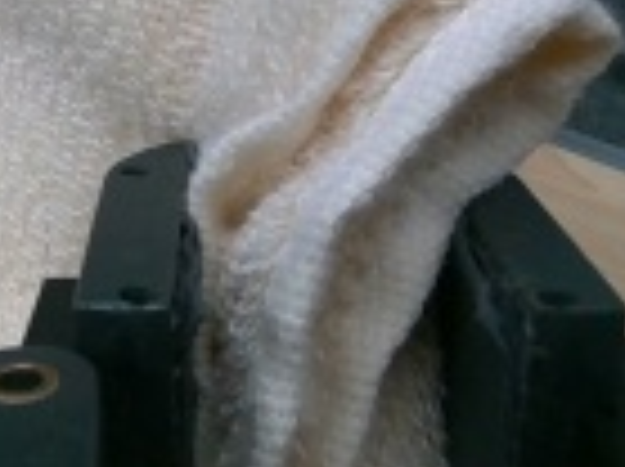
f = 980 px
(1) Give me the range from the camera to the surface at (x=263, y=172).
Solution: 9.0 cm
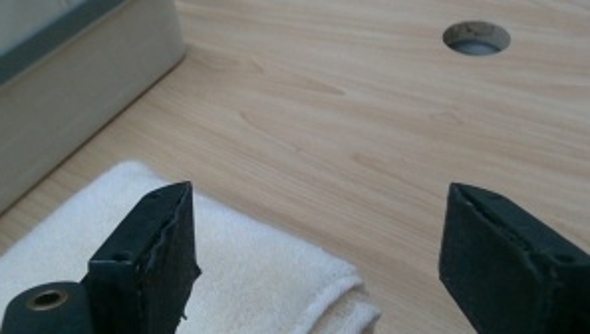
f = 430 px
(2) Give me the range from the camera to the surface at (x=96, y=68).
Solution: 29.0 cm
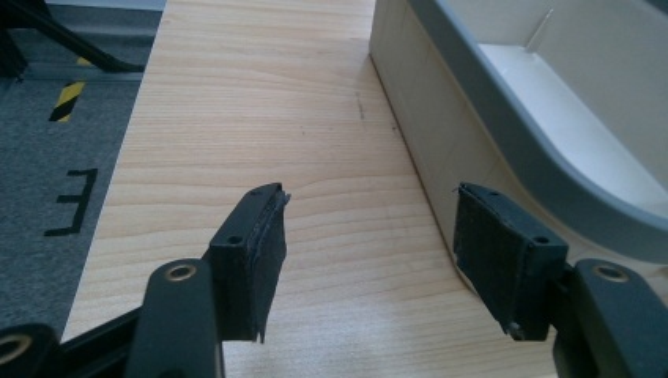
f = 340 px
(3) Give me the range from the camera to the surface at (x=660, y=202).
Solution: 22.6 cm
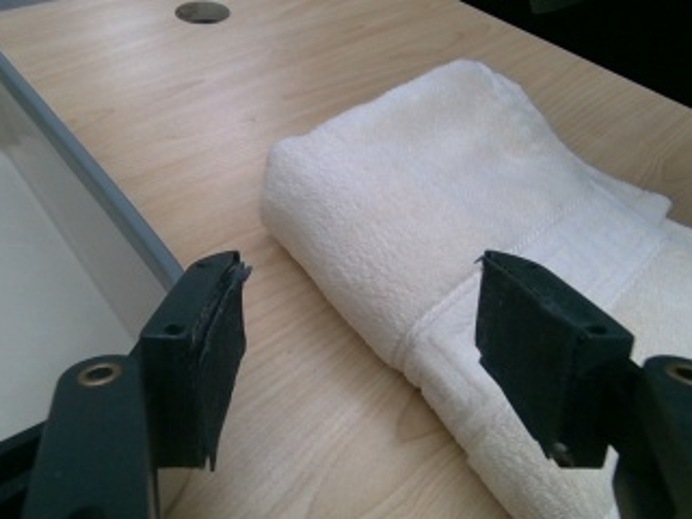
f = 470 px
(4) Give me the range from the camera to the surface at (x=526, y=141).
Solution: 26.7 cm
